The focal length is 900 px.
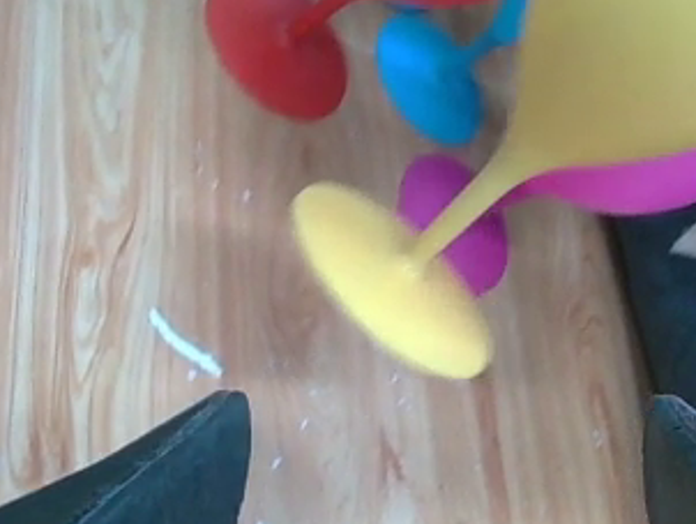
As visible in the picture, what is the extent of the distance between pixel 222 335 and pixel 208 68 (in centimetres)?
11.6

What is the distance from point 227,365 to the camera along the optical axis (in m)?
0.342

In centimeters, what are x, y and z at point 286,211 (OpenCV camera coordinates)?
(-2.4, -2.1, 38.7)

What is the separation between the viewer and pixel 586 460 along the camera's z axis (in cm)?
45.7

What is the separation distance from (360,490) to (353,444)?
1.9 centimetres

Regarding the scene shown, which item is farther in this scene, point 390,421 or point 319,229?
point 390,421

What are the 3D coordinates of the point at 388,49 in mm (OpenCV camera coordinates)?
(22, -108, 466)

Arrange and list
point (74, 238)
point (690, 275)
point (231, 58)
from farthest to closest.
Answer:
1. point (690, 275)
2. point (231, 58)
3. point (74, 238)

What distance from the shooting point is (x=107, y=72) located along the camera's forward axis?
1.164ft

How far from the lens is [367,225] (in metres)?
0.268

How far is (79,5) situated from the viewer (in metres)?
0.358

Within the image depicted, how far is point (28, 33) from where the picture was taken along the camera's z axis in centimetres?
34.0

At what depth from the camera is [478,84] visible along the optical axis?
502 millimetres

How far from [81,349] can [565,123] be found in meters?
0.178

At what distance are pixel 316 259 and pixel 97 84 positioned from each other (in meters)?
0.154

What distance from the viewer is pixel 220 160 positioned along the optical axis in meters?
0.374

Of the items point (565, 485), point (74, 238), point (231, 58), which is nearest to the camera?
point (74, 238)

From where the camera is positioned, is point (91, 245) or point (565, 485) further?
point (565, 485)

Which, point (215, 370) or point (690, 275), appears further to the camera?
point (690, 275)

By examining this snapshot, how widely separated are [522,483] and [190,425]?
1.057ft

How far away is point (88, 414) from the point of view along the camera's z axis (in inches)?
11.96

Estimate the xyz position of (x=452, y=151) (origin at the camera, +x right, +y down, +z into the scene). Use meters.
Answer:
(0.056, -0.058, 0.472)

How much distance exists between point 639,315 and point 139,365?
0.309m
